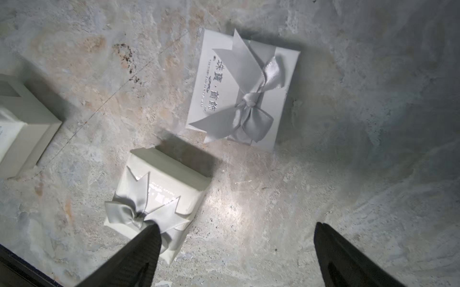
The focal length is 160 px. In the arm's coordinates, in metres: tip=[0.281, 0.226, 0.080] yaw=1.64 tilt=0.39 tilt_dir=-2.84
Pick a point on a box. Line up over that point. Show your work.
Box: pixel (218, 95)
Where the gripper would land: (241, 187)
Error right in the image ≈ -0.021 m
Error up in the image ≈ 0.086 m
Image right, in the arm's axes = (cos(yaw), sin(yaw)) = (cos(1.64), sin(1.64)) = (-0.069, 0.998)
Image up, in the arm's axes = (-sin(yaw), cos(yaw)) = (-0.998, -0.069)
Move = error right * image right + error up * image up = -0.021 * (-0.069, 0.998) + 0.086 * (-0.998, -0.069) = (-0.084, -0.027) m
Goal = tip + move = (0.281, 0.226) + (-0.084, -0.027) = (0.197, 0.199) m
Distance to move = sqrt((-0.084)^2 + (-0.027)^2) = 0.088 m
Lined up to begin with (within 0.02 m)? 0.088 >= 0.02, so no
